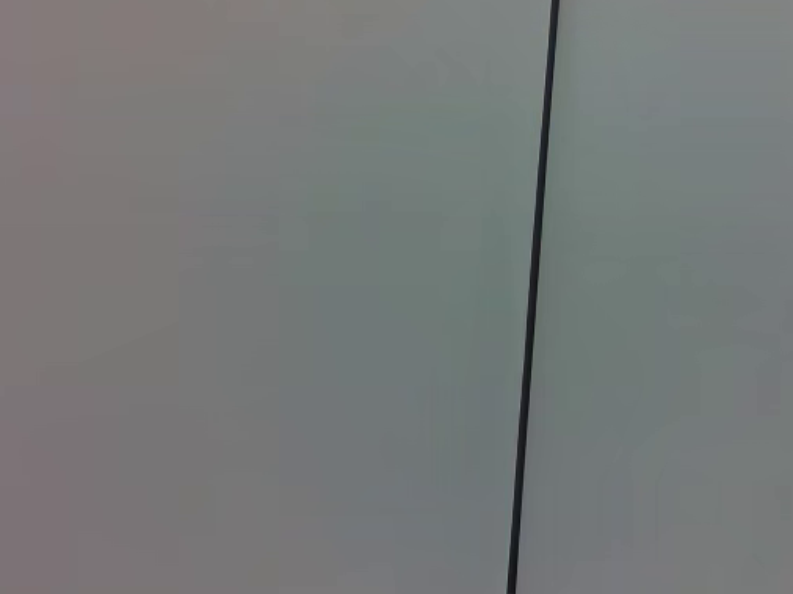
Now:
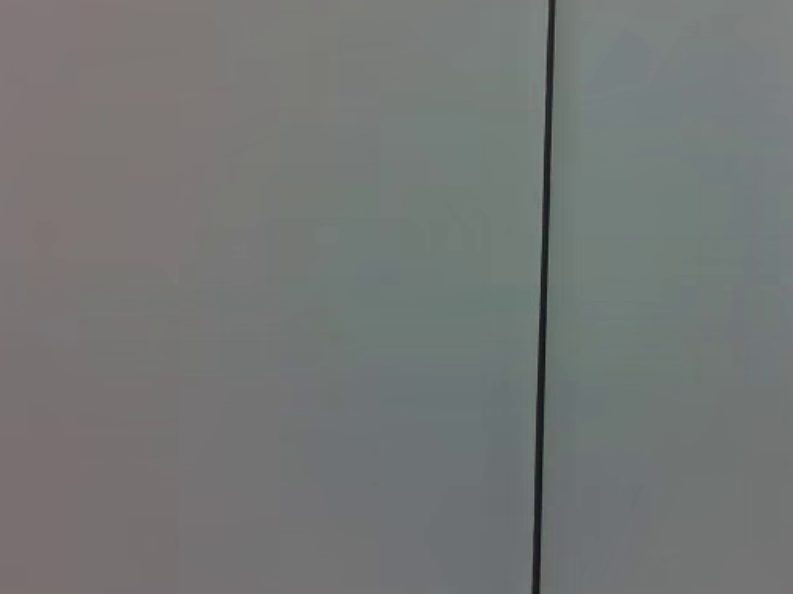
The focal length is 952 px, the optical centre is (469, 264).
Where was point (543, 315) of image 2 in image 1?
[545, 137]
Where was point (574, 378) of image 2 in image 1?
[576, 207]
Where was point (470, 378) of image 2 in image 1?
[461, 201]
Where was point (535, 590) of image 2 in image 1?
[522, 429]
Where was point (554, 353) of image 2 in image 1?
[555, 179]
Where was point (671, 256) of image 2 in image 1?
[693, 74]
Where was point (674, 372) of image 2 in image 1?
[688, 204]
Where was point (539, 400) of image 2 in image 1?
[537, 229]
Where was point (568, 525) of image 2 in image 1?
[561, 364]
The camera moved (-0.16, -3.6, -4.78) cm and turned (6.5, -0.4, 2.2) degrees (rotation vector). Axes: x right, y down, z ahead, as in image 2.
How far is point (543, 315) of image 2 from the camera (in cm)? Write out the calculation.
In image 1: (545, 137)
Lens distortion: small
Without the rotation = (545, 137) rotated by (-6.5, 0.4, -2.2) degrees = (548, 243)
Parallax in y = 243 − 315 = -72 px
Pixels from centre = 243 − 264 = -21 px
Depth = (focal length × move down − pixels from centre × move ahead) ÷ parallax = (952 × (-3.6) − (-21) × (-4.78)) ÷ (-72) = (-3427.2 − 100.38) ÷ (-72) = -3527.58 ÷ (-72) = 49.0 cm
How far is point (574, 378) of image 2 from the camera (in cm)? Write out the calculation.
In image 1: (576, 207)
Lens distortion: small
Without the rotation = (576, 207) rotated by (-6.5, 0.4, -2.2) degrees = (582, 311)
Parallax in y = 311 − 378 = -67 px
Pixels from centre = 311 − 264 = 47 px
Depth = (focal length × move down − pixels from centre × move ahead) ÷ parallax = (952 × (-3.6) − 47 × (-4.78)) ÷ (-67) = (-3427.2 − (-224.66)) ÷ (-67) = -3202.54 ÷ (-67) = 47.8 cm
